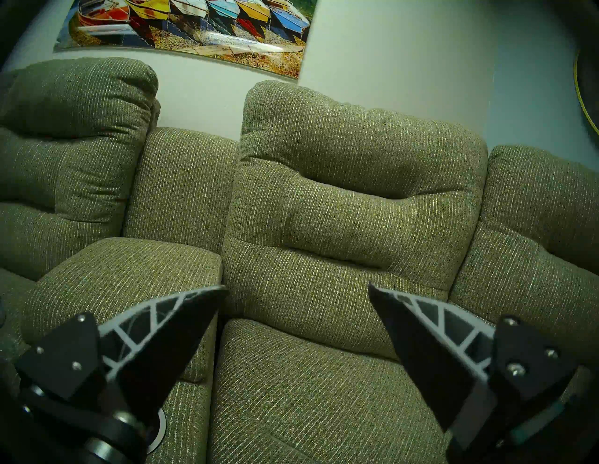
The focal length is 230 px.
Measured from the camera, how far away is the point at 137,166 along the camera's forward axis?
0.614 meters

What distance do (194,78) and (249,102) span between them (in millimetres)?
421

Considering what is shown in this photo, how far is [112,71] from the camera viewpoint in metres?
0.486

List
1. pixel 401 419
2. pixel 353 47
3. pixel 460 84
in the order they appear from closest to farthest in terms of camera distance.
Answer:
pixel 401 419 → pixel 353 47 → pixel 460 84

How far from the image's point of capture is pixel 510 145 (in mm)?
533

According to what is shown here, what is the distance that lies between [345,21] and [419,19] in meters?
0.426

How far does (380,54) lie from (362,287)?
3.494ft

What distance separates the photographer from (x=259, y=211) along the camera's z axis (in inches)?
23.06

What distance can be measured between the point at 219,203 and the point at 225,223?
0.210 feet

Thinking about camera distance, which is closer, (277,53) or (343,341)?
(343,341)

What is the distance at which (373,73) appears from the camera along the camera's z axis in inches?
38.47

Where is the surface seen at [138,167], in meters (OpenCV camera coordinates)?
(-0.459, -0.175, 0.615)

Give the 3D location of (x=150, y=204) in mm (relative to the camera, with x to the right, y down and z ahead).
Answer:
(-420, -66, 622)

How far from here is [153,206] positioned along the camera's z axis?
624mm

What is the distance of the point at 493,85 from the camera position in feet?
3.496

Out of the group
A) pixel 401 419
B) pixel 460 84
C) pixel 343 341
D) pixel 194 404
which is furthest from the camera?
pixel 460 84

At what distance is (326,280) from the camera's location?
0.564m

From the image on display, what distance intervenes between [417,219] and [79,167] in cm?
85.8

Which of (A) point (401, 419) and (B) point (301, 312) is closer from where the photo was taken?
(A) point (401, 419)

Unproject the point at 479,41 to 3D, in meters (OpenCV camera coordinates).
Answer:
(1.066, -1.089, 0.983)

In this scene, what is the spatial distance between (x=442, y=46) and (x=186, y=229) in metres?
1.486

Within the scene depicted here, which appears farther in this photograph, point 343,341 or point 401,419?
point 343,341

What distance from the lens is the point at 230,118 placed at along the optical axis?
923mm
